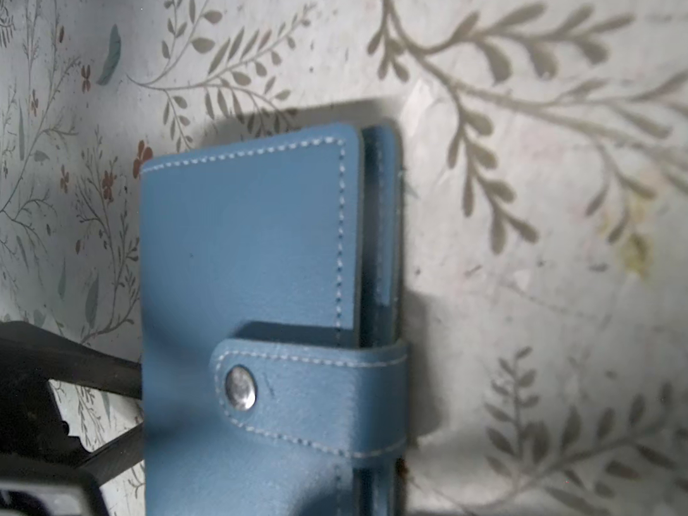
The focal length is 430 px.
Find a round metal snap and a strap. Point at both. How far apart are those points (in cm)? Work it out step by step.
Round metal snap: pixel (241, 386), depth: about 9.1 cm
Strap: pixel (330, 404), depth: about 8.0 cm
Difference in the image plane: about 1.9 cm
Depth difference = 9.1 - 8.0 = 1.1 cm
Straight-line distance = sqrt(difference in the image plane^2 + depth difference^2) = sqrt(1.9^2 + 1.1^2) = 2.2 cm
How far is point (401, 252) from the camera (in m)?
0.089
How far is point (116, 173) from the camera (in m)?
0.178
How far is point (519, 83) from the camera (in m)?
0.071
